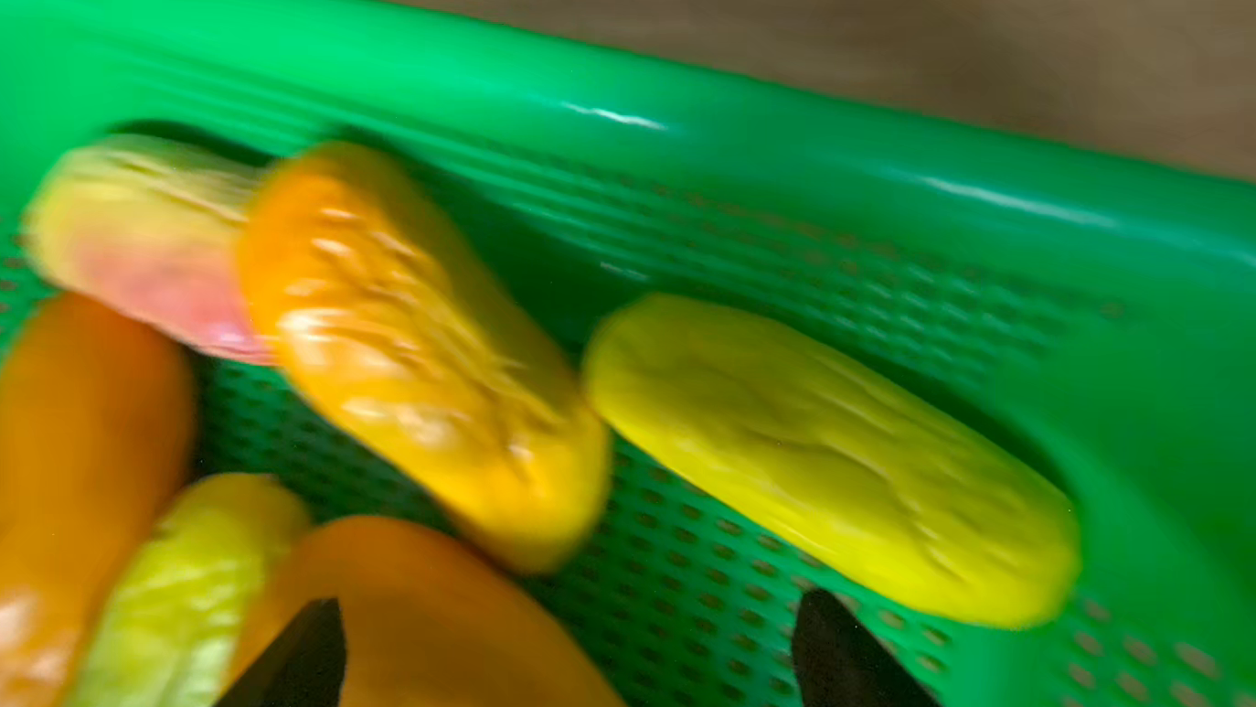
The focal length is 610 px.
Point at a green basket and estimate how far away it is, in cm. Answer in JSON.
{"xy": [1166, 326], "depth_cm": 11.2}
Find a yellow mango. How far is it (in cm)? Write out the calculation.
Pixel: (771, 418)
Endpoints: (787, 540), (883, 377)
Size in pixels = sqrt((883 - 787)**2 + (540 - 377)**2) = 189 px
Real size ~ 4.2 cm
Distance from the camera = focal length * real size / size in pixels = 610 * 4.2 / 189 = 13.6 cm
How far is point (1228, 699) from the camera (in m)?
0.116
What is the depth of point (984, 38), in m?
0.189
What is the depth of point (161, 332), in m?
0.194
